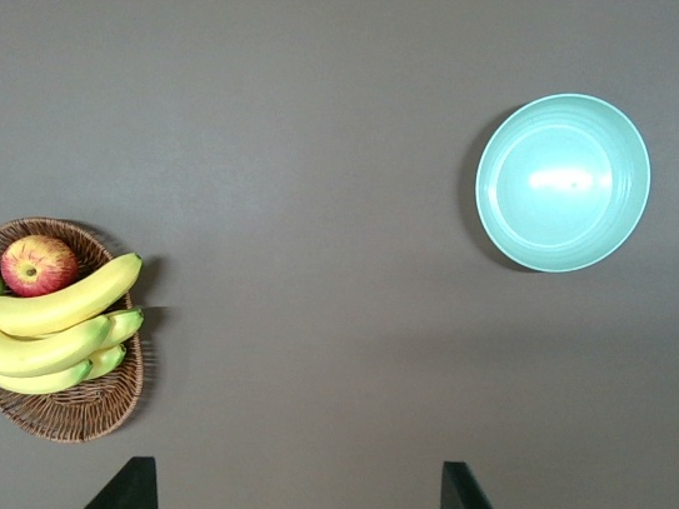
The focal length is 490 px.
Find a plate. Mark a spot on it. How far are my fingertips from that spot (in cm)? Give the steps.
Where the fingertips would meet: at (299, 488), depth: about 16.4 cm
Plate: at (564, 174), depth: about 56.5 cm
Forward = object depth - fingertip depth = 56.5 - 16.4 = 40.1 cm
Right of the fingertips: about 28.5 cm
Down from the fingertips: about -21.6 cm
Straight-line distance = sqrt(forward^2 + right^2 + down^2) = sqrt(40.1^2 + 28.5^2 + (-21.6)^2) = 53.7 cm
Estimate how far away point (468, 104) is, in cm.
55.7
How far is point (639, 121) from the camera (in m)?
0.558
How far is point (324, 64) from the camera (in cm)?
55.1
